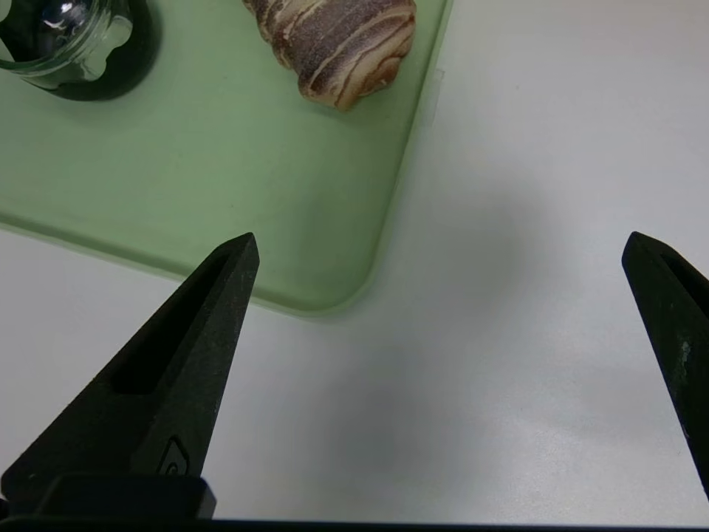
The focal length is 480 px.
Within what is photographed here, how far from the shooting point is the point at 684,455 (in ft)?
0.65

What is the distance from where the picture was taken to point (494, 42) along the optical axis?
0.783 ft

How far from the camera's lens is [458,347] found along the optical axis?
0.23 meters

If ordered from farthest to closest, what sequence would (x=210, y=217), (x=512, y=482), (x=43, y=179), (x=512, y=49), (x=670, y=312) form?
1. (x=43, y=179)
2. (x=210, y=217)
3. (x=512, y=49)
4. (x=512, y=482)
5. (x=670, y=312)

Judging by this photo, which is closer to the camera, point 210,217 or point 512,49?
point 512,49

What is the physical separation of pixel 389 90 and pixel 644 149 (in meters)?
0.13

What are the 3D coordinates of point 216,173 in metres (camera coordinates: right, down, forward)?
(-0.073, -0.050, 0.264)

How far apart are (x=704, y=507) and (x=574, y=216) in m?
0.14

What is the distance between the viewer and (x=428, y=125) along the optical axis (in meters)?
0.24

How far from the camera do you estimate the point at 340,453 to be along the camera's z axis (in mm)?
235

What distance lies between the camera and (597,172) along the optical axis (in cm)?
22.0

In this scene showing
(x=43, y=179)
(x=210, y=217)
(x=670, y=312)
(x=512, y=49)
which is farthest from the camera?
(x=43, y=179)

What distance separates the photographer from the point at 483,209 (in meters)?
0.23

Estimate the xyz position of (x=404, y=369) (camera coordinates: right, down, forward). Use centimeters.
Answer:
(2.5, 5.0, 23.2)

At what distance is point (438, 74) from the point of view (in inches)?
9.59

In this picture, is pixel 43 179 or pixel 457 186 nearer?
pixel 457 186

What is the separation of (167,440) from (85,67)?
0.24 m

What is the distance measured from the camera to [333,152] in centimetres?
25.0

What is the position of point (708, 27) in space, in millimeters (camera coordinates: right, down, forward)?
(171, -115, 216)

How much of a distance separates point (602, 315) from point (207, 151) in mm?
218

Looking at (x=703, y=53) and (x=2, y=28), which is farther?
(x=2, y=28)

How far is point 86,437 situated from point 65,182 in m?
0.26

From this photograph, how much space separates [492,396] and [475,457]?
1.15 inches
